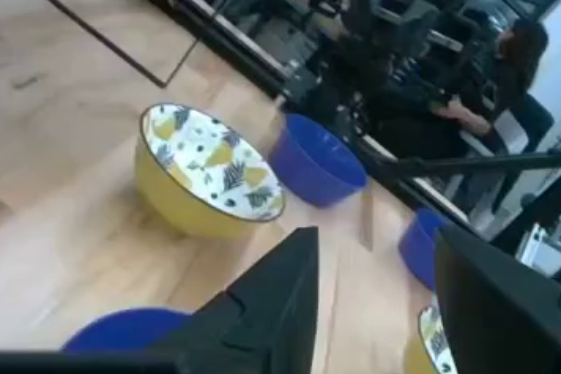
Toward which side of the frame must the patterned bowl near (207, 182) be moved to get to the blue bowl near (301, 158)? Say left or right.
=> Right
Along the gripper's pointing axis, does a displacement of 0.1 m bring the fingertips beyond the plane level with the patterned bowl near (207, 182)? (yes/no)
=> No
